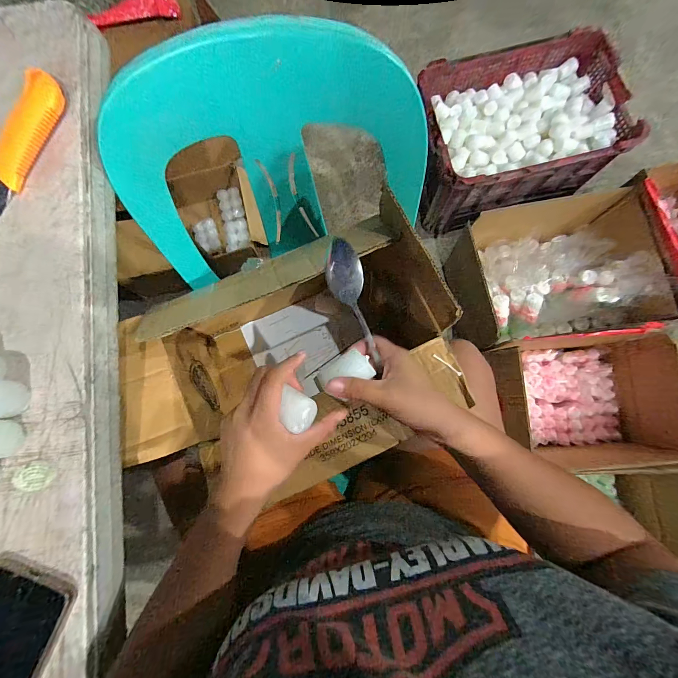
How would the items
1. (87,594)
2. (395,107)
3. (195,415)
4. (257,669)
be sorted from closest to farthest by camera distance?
(257,669) → (87,594) → (395,107) → (195,415)

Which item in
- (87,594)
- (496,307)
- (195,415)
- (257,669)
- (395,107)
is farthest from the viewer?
(496,307)

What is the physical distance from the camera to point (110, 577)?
0.308 metres

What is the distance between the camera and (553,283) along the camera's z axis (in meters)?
0.820

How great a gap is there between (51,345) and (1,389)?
52 millimetres

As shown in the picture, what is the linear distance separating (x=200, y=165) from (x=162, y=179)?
2.380 ft

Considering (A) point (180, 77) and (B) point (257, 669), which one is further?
(A) point (180, 77)

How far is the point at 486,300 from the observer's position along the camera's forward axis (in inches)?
29.76

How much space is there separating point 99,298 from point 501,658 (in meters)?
0.441

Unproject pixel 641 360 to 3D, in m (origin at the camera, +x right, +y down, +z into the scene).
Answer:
(0.704, 0.051, 0.760)

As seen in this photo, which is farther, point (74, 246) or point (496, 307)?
point (496, 307)

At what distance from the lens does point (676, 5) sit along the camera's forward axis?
3.534ft

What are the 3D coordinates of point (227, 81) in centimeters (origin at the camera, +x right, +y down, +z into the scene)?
(-12.4, -28.5, 36.2)

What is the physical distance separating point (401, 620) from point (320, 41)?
0.506 m

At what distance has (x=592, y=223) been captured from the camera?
89.0 centimetres

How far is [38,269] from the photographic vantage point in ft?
1.103

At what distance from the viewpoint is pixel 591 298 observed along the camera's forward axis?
83.0 cm

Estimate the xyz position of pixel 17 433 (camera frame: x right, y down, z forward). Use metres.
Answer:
(-0.298, 0.087, 0.303)

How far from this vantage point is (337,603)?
0.727 feet

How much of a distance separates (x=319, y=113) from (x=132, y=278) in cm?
82.2

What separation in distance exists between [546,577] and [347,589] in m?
0.134

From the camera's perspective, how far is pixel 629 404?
80.1cm

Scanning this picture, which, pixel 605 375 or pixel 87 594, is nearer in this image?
pixel 87 594
